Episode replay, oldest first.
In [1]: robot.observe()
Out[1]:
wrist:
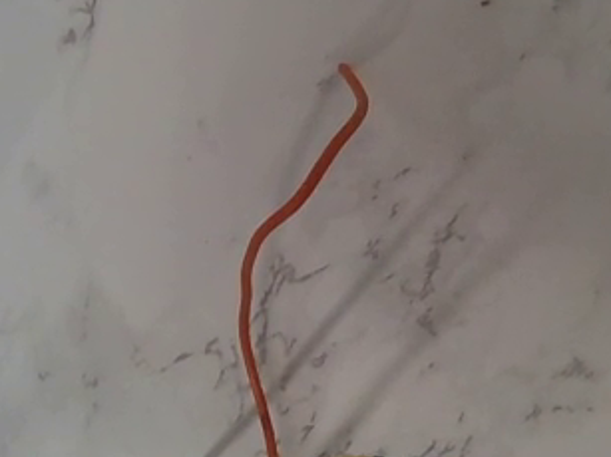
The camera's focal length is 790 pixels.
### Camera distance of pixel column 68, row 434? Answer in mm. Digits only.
183

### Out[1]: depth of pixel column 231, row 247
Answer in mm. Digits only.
153

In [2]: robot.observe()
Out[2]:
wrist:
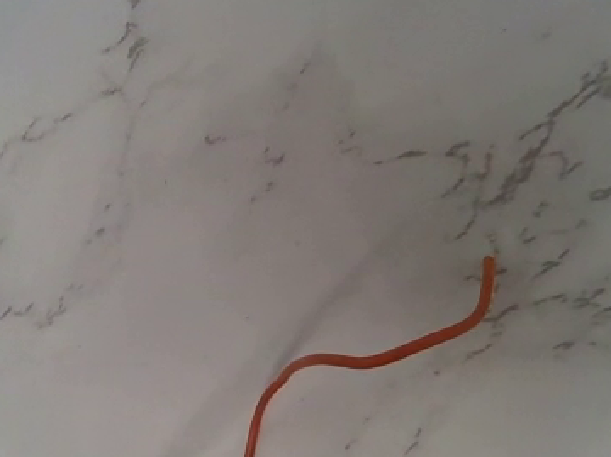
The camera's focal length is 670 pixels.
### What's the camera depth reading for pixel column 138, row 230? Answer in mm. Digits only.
146

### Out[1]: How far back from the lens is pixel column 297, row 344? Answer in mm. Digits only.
148

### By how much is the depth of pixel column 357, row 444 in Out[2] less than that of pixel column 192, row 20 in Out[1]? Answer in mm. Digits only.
20

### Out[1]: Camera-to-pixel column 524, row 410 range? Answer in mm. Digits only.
127

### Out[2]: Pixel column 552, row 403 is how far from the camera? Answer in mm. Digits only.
118

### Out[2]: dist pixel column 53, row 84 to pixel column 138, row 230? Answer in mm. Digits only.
41

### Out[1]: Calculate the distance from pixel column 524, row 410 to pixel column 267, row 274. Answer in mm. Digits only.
53

